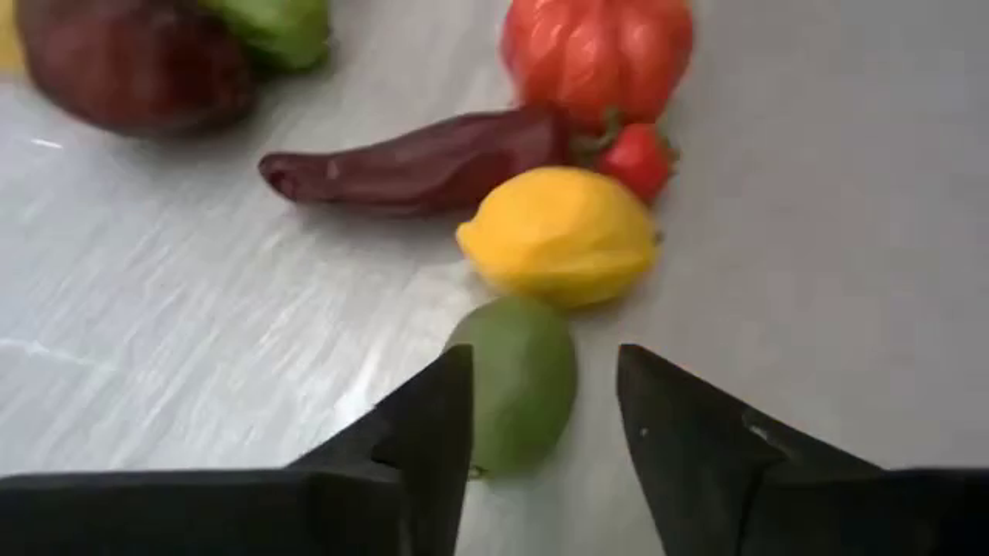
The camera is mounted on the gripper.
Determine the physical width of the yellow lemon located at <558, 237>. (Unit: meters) 0.057 meters
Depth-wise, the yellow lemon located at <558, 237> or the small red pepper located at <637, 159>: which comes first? the yellow lemon
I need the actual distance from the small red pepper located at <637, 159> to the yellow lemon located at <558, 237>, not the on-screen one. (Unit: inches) 2.2 inches
